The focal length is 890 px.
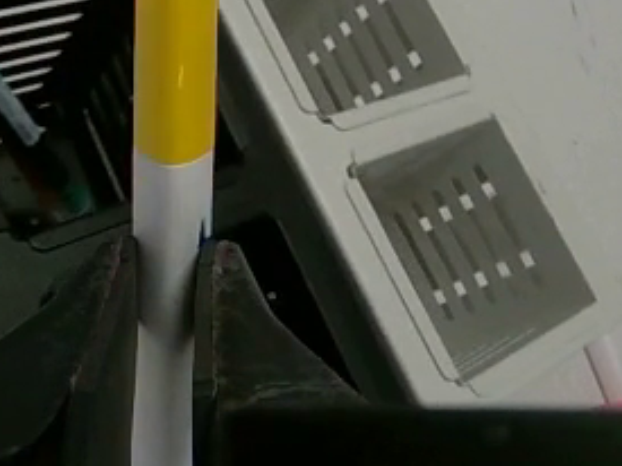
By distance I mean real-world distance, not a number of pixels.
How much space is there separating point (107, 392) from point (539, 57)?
52.9cm

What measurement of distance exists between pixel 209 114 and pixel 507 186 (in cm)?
22.0

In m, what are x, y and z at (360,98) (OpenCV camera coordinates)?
(0.020, -0.057, 0.374)

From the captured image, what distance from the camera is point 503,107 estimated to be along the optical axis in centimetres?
33.6

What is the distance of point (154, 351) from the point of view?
14.2 cm

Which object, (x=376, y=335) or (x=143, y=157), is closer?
(x=143, y=157)

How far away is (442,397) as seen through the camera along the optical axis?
0.276 meters

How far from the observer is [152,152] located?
134 mm

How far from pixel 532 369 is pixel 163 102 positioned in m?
0.202

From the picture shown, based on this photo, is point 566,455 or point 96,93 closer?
point 566,455

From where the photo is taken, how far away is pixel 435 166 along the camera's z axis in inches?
14.17

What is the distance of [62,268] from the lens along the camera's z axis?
0.227m

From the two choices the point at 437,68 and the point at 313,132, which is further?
the point at 437,68

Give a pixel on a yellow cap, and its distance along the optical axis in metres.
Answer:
(175, 132), 0.133 metres

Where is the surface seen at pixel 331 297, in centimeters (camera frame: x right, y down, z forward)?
(0.5, 1.9, 26.7)

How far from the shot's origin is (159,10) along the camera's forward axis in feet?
0.412

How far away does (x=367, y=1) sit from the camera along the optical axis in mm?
357

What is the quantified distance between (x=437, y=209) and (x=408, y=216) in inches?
0.67
